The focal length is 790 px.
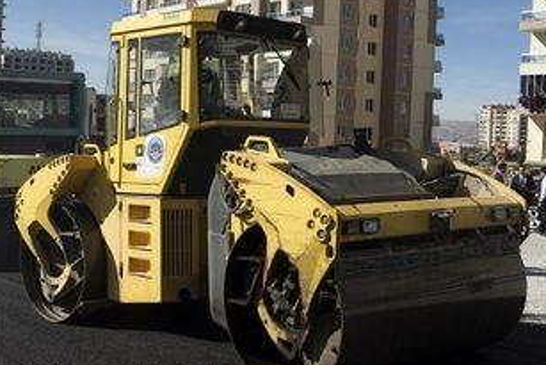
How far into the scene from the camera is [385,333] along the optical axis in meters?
5.26

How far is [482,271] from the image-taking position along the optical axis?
19.4 feet

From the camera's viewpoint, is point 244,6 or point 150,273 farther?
point 244,6

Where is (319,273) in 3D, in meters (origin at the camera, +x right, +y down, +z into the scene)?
(0.28, 0.56, 5.05)

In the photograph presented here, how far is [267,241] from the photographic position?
18.0 ft

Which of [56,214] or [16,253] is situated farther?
[16,253]

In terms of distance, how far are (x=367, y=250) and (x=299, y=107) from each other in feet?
7.68

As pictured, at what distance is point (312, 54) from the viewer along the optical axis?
7.36m

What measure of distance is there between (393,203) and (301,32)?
246 cm

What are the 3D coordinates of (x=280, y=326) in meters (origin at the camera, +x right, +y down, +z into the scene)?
(0.04, 1.00, 5.69)

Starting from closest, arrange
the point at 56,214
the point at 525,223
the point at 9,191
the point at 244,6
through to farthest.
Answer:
1. the point at 525,223
2. the point at 56,214
3. the point at 9,191
4. the point at 244,6

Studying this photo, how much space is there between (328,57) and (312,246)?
57.5 m

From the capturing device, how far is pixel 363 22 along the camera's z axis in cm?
6462

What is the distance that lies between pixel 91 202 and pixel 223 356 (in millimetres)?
1919

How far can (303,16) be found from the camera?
60709 mm

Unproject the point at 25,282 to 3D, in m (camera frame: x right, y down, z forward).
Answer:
(-2.55, 1.03, 8.05)

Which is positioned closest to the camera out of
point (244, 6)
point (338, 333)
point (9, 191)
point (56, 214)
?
point (338, 333)

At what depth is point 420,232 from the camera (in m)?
5.42

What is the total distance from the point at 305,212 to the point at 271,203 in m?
0.35

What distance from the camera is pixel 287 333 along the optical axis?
5674 millimetres

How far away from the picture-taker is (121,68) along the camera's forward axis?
6.97 metres

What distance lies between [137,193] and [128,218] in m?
0.24

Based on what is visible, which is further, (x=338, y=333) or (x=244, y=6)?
(x=244, y=6)
